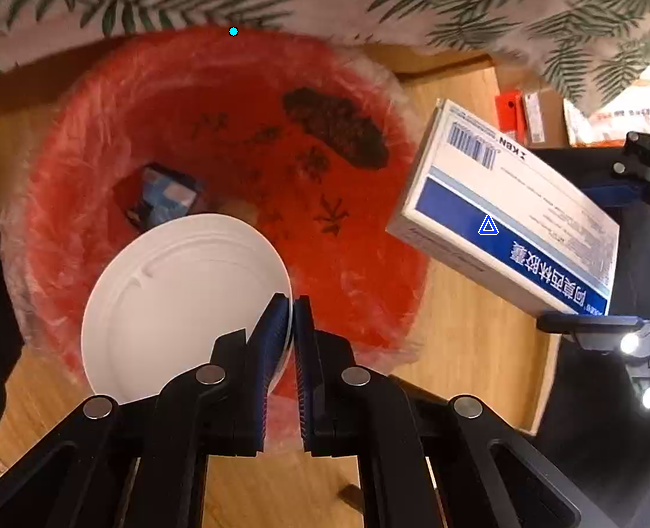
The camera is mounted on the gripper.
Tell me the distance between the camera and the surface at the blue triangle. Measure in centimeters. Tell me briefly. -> Around 13.8 centimetres.
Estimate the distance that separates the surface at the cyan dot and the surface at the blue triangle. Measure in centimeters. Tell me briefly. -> Roughly 17.4 centimetres.
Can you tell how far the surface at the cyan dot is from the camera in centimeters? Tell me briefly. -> Close to 17.4 centimetres.
